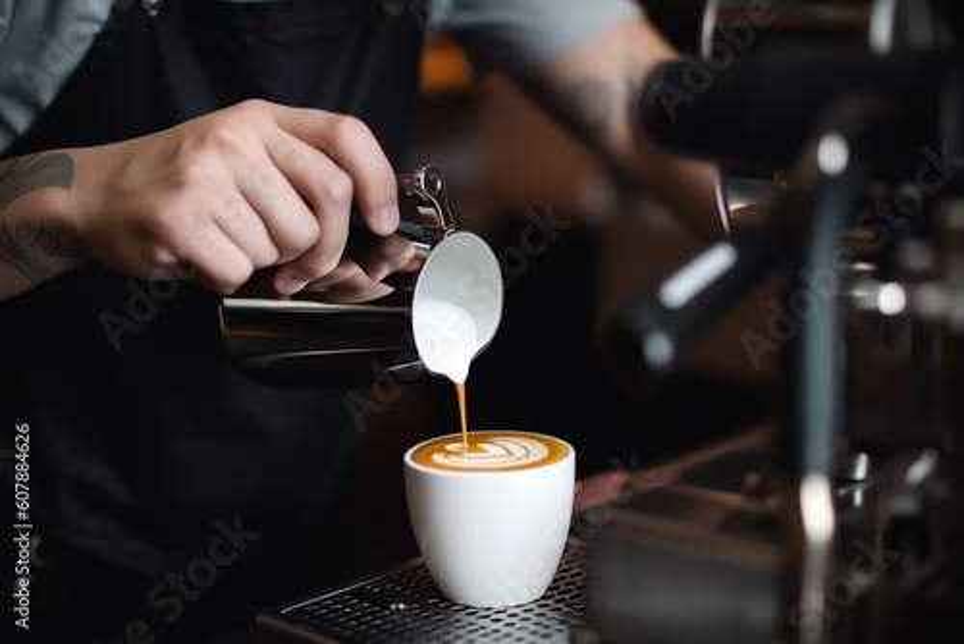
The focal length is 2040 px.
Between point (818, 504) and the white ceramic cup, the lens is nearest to point (818, 504).
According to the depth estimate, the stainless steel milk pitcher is 93 cm from the camera.
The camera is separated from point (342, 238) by 92 cm.
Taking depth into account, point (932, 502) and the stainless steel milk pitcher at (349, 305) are 29 cm apart.
